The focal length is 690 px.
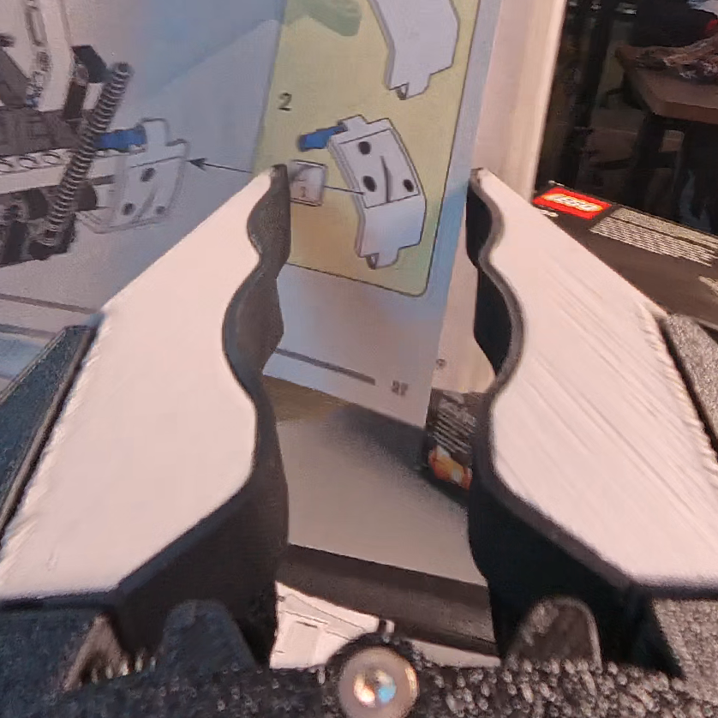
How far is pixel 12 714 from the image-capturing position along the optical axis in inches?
2.36

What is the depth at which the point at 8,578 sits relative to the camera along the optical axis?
0.069 metres

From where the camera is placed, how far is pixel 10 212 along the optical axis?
159 millimetres

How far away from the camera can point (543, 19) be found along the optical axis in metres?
0.149

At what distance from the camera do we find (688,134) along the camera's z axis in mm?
1511

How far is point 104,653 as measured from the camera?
6.6cm

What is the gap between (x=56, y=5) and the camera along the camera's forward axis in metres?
0.151

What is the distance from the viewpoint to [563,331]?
0.092m
